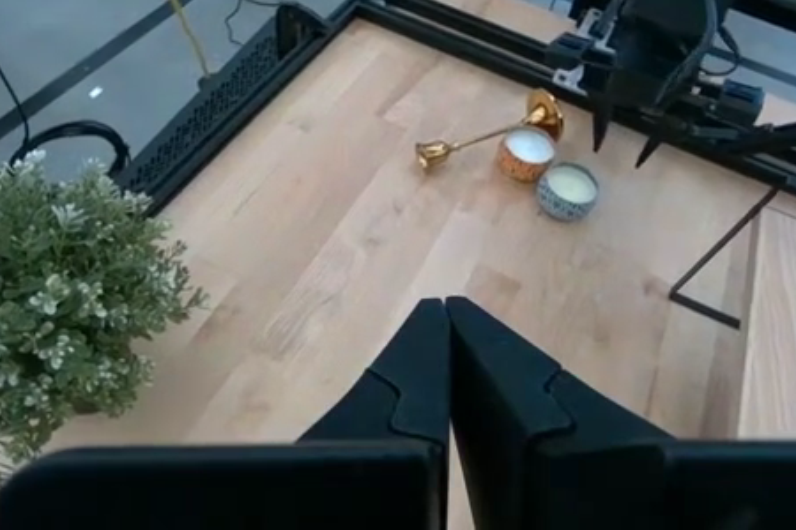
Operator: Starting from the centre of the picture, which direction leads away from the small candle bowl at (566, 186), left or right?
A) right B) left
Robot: B
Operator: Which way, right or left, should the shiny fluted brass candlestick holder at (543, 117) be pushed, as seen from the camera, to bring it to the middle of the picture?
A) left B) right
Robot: A
